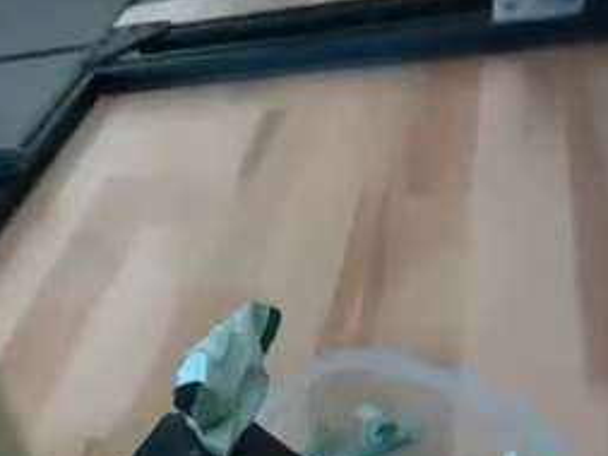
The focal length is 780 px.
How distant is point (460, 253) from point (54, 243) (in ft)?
0.736

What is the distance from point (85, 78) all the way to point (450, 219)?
0.317 meters

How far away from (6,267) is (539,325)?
11.05 inches

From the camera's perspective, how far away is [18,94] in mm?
2724

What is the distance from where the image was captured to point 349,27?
0.575m

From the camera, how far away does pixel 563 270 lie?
36.3 centimetres

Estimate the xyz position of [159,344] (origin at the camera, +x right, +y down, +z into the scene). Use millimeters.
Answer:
(-68, 55, 359)

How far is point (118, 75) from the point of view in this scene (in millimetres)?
588

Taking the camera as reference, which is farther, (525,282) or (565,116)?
(565,116)

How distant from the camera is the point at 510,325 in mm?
340

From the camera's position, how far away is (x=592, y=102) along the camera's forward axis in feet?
1.532

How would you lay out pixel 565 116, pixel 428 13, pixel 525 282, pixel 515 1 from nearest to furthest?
pixel 525 282 < pixel 565 116 < pixel 515 1 < pixel 428 13

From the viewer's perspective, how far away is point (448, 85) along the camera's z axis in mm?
511

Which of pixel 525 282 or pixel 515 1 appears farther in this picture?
pixel 515 1

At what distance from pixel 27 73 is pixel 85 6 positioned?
1.919 ft

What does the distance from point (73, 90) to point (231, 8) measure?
154 mm

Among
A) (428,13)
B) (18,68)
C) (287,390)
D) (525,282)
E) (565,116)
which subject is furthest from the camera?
(18,68)

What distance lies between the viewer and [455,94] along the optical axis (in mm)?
502

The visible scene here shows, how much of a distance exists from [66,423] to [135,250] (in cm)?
12.3

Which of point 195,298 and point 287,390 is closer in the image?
point 287,390

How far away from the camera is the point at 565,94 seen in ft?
1.569

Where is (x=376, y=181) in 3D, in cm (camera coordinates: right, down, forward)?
(3.6, -2.4, 44.0)

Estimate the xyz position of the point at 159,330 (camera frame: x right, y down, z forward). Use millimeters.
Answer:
(-69, 49, 367)
